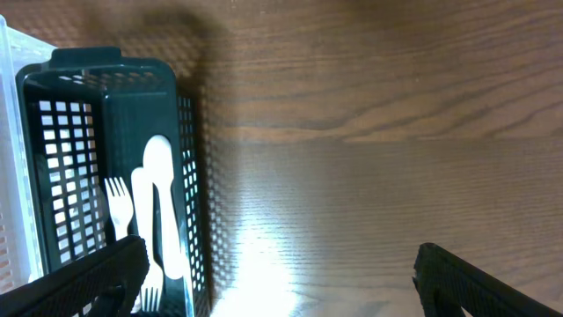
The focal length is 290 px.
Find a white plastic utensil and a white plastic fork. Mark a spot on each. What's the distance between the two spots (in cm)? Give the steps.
White plastic utensil: at (157, 157), depth ≈ 29.9 cm
White plastic fork: at (120, 202), depth ≈ 30.7 cm
Gap in the image plane ≈ 6.5 cm
Depth gap = 30.7 - 29.9 = 0.8 cm
Distance = √(gap in the image plane² + depth gap²) = √(6.5² + 0.8²) = 6.5 cm
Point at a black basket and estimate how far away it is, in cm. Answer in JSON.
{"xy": [100, 99], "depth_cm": 29.6}
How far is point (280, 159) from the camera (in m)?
0.305
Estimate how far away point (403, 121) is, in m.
0.293
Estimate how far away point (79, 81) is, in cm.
24.8
